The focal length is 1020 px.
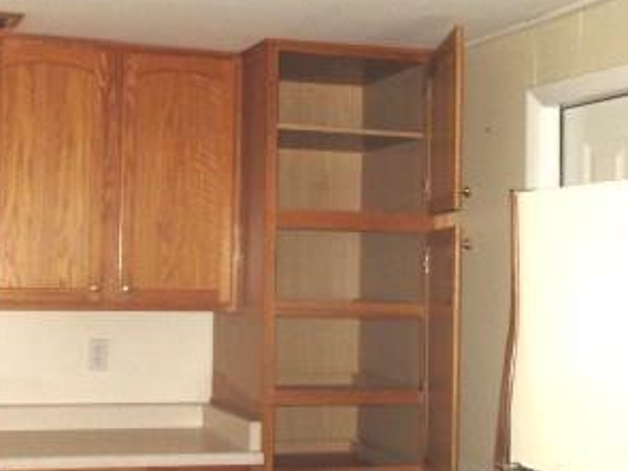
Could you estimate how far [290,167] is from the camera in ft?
12.6

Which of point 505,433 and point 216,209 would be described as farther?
point 216,209

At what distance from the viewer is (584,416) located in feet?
6.55

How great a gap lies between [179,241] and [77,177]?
1.34 feet

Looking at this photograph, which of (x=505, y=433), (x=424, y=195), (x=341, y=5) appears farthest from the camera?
(x=424, y=195)

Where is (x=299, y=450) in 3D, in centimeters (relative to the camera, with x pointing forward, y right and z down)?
(379, -6, 80)

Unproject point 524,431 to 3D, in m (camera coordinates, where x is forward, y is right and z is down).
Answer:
(2.17, 0.43, 0.41)

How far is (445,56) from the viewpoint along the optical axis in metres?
3.05

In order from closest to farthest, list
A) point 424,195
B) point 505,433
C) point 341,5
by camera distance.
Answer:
point 505,433, point 341,5, point 424,195

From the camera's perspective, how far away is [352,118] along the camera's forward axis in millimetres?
3907

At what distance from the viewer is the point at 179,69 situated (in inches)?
137

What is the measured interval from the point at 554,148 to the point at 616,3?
46 centimetres

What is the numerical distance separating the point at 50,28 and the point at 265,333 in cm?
120

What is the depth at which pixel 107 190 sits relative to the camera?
3390mm

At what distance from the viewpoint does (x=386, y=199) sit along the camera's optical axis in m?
3.73

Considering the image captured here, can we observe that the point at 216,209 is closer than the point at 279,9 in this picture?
No

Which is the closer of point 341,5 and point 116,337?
point 341,5

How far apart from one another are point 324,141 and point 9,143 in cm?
113

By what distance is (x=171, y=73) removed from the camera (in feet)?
11.4

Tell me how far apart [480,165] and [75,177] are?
1.33 m

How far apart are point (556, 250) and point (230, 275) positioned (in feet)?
5.33

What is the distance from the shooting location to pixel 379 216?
337 cm

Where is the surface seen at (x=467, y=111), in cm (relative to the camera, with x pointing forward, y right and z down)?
(346, 50, -41)
